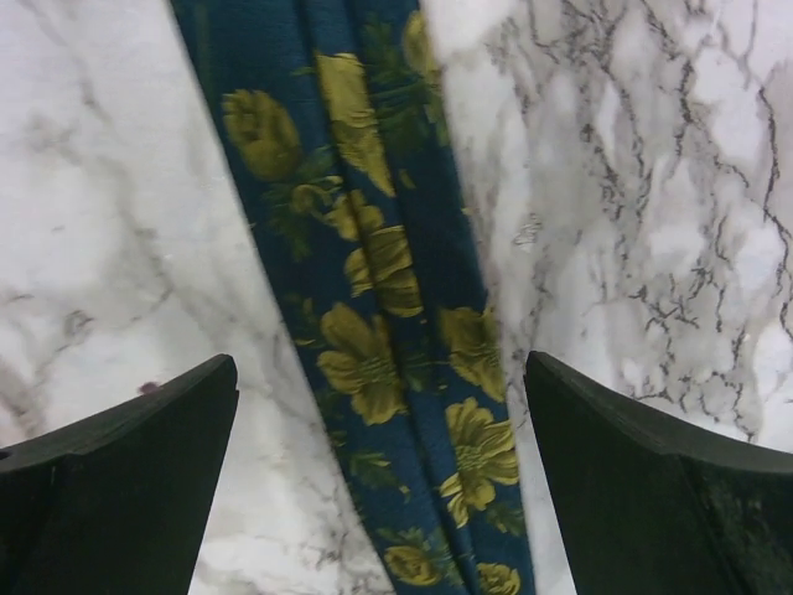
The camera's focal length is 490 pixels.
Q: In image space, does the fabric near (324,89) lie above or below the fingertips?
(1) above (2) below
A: 1
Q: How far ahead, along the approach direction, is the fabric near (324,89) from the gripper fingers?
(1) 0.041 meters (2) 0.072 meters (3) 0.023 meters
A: 1
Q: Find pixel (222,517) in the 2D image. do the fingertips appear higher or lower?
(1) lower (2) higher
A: 2
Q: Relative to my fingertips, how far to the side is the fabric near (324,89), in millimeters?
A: Left 13 millimeters
